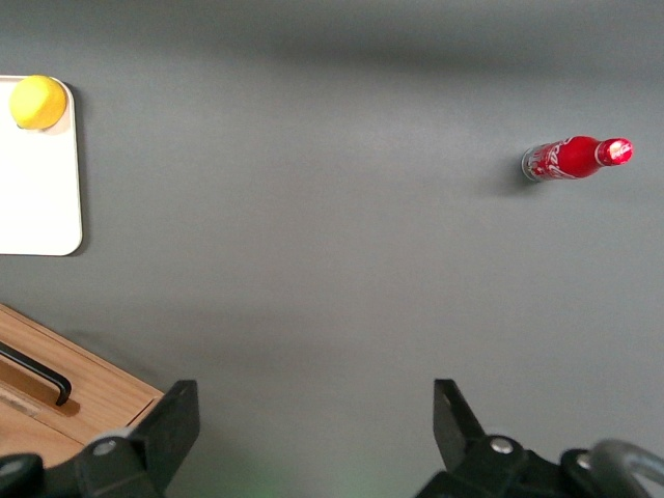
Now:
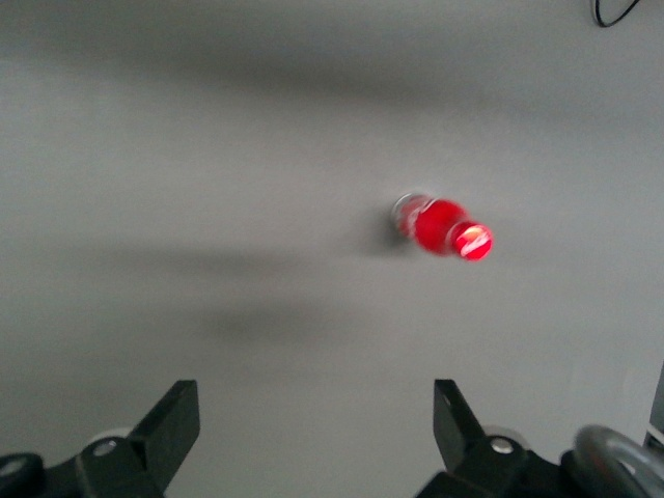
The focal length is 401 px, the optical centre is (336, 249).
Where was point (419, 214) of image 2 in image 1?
[561, 147]
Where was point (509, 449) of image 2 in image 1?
on the gripper
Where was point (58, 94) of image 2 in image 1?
[277, 81]
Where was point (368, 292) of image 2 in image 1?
[503, 225]
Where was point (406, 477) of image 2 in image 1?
[533, 385]
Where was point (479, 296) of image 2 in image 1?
[593, 228]
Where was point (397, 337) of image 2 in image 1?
[526, 263]
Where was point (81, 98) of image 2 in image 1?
[293, 82]
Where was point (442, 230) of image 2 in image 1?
[587, 151]
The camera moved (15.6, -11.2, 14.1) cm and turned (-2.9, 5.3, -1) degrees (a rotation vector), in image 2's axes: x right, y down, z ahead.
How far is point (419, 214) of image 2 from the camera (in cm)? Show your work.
In image 1: (561, 147)
Lens distortion: small
With the camera's turn undone = (561, 147) rotated by (2.9, -5.3, 1) degrees = (519, 134)
Disparity in x = 519 - 419 = 100 px
Pixels from centre = 519 - 336 = 183 px
Depth = (focal length * move right - pixels from centre * move ahead) / disparity = (401 * 15.6 - 183 * 14.1) / 100 = (6255.6 - 2580.3) / 100 = 3675.3 / 100 = 36.8 cm
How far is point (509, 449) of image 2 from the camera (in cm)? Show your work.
In image 1: it moves with the camera, so can't triangulate
Depth by eye: about 9.1 cm
